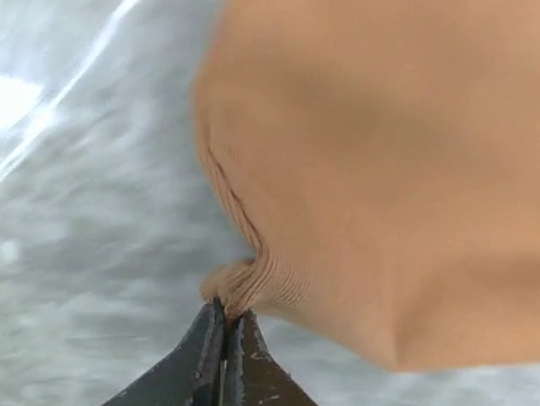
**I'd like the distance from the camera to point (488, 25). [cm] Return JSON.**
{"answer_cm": 20.7}

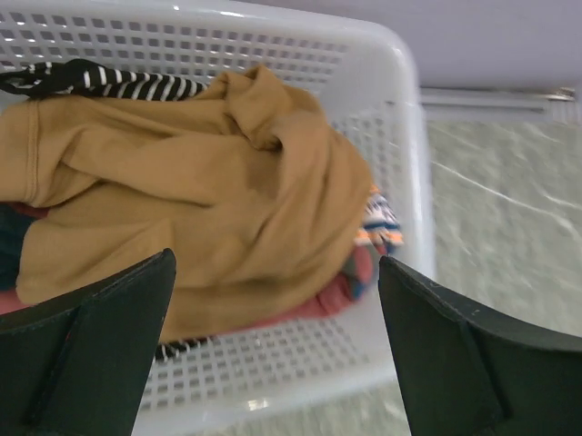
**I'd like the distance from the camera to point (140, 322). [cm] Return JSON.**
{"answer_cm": 11.6}

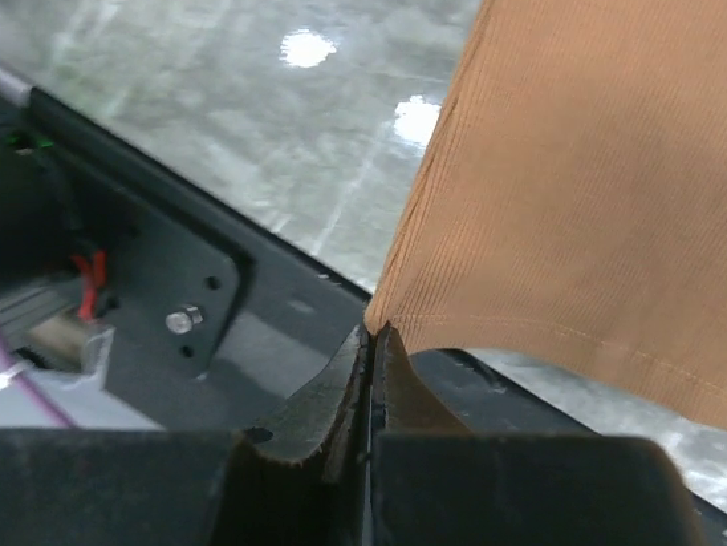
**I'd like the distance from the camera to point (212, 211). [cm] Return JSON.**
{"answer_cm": 21.3}

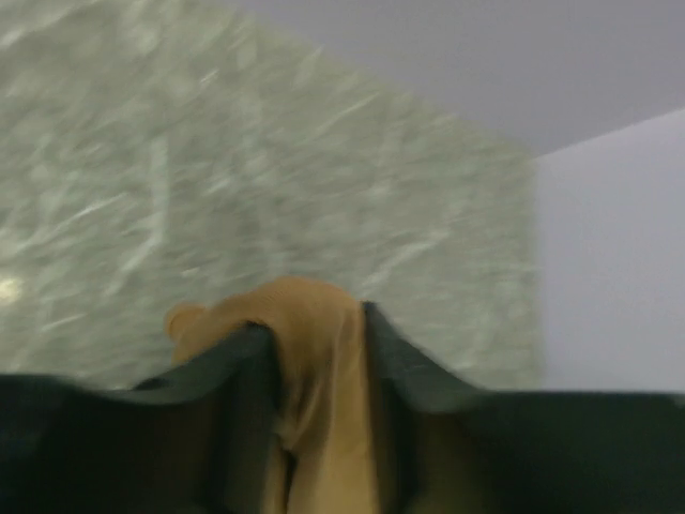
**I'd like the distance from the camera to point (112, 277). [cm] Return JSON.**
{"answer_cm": 35.2}

